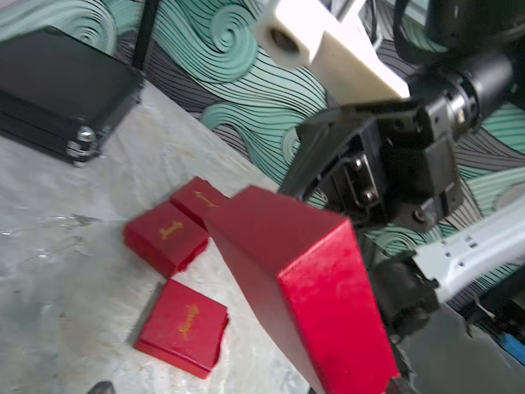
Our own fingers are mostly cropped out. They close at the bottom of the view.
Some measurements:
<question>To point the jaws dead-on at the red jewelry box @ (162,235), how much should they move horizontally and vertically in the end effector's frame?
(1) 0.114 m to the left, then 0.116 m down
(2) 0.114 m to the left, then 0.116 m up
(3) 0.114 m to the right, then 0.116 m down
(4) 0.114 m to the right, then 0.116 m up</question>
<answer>1</answer>
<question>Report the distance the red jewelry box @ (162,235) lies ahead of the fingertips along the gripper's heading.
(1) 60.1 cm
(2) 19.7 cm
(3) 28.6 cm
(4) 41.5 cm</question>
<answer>3</answer>
